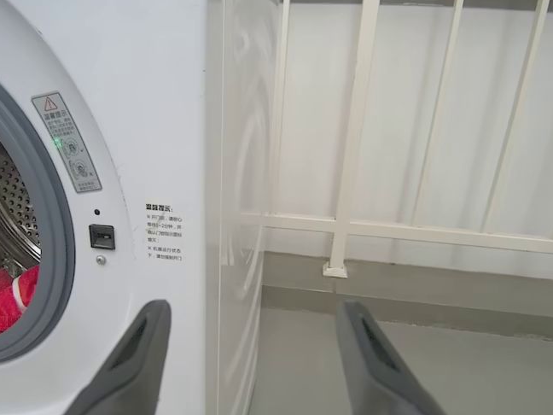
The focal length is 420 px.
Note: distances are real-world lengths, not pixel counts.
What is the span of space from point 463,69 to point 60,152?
3.391ft

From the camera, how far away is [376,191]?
1190 mm

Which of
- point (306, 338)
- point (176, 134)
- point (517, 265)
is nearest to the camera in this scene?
point (176, 134)

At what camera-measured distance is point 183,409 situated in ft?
1.189

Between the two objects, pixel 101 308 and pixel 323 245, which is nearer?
pixel 101 308

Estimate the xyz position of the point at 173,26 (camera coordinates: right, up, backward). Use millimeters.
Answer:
(-68, 118, -277)

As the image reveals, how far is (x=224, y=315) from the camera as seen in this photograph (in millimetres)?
410

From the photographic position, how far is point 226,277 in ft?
1.333

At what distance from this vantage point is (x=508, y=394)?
85.5 cm

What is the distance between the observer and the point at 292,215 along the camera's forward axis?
45.79 inches

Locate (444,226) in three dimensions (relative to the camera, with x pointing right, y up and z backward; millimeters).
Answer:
(464, -57, -1199)

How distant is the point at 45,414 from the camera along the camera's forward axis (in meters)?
0.390

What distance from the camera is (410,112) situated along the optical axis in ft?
3.696

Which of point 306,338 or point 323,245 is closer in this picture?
point 306,338

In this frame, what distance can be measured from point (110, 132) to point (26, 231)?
0.567m

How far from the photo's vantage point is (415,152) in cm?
115.4

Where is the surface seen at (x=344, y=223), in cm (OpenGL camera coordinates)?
(18.3, -4.7, -115.8)

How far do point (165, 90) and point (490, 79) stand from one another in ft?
3.375

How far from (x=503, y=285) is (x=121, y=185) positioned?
120.8 centimetres

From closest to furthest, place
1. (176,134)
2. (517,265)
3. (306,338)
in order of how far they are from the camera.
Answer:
(176,134) < (306,338) < (517,265)

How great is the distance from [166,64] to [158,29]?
0.072 feet

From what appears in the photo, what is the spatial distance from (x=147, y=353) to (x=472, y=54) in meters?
1.189

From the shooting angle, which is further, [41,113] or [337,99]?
[337,99]
